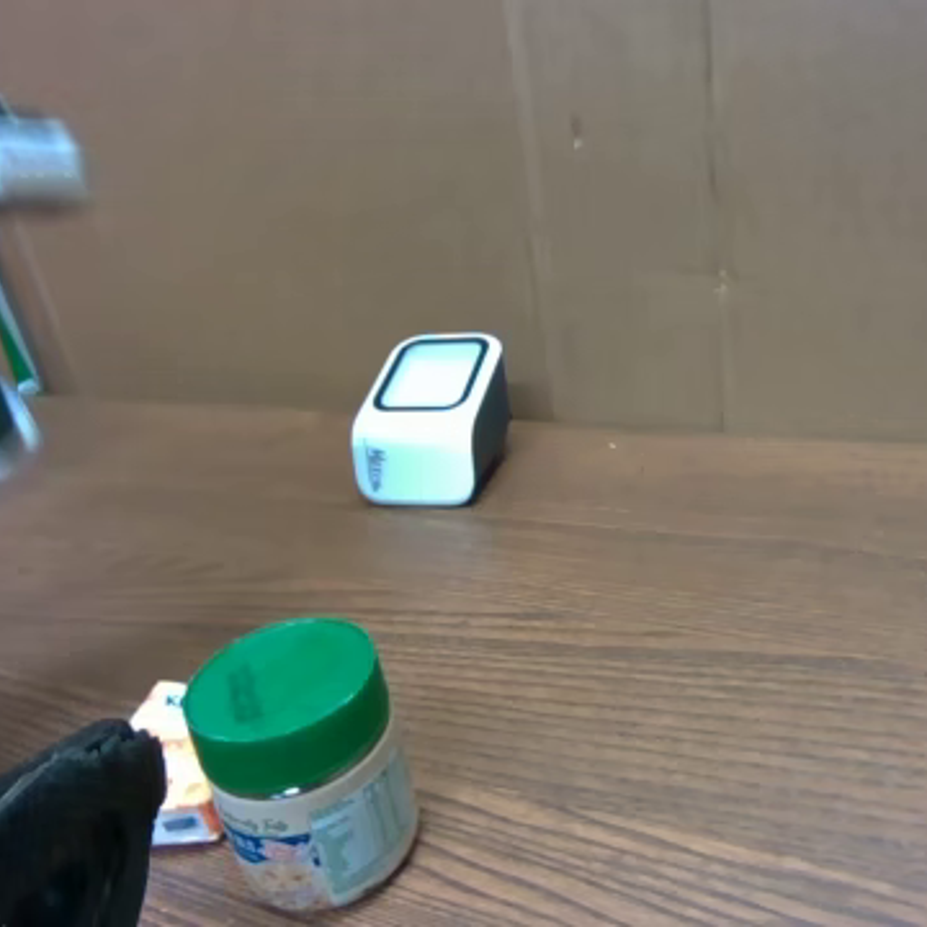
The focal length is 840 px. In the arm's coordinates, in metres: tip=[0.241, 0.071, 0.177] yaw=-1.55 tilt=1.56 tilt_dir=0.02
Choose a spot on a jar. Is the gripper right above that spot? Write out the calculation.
Jar: at (289, 709)
Spot straight below the gripper: below the image
Offset right in the image: about -0.107 m
Offset up in the image: about 0.139 m
Image right, in the arm's axes = (cos(yaw), sin(yaw)) = (cos(-1.55), sin(-1.55)) = (0.021, -1.000)
Image up, in the arm's axes = (-sin(yaw), cos(yaw)) = (1.000, 0.021)
Move = offset right * image right + offset up * image up = -0.107 * (0.021, -1.000) + 0.139 * (1.000, 0.021) = (0.137, 0.110) m
Target = tip + move = (0.241, 0.071) + (0.137, 0.110) = (0.378, 0.181) m
Distance to move = sqrt(0.137^2 + 0.110^2) = 0.176 m
Lined up (within 0.02 m)? 0.176 >= 0.02, so no
